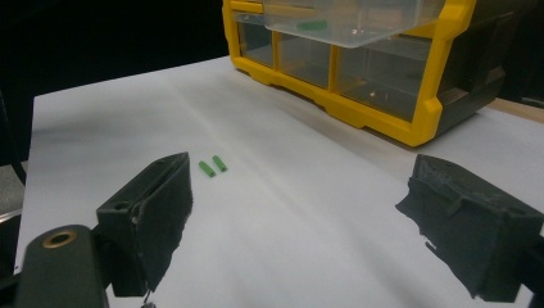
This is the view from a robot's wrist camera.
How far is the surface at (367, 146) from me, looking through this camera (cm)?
29.5 centimetres
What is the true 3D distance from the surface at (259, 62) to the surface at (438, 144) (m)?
0.308 metres
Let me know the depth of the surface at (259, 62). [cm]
48.0 centimetres
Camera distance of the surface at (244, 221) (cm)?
22.1 centimetres
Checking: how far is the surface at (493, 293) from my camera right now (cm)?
6.8 centimetres
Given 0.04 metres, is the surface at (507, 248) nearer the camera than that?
no
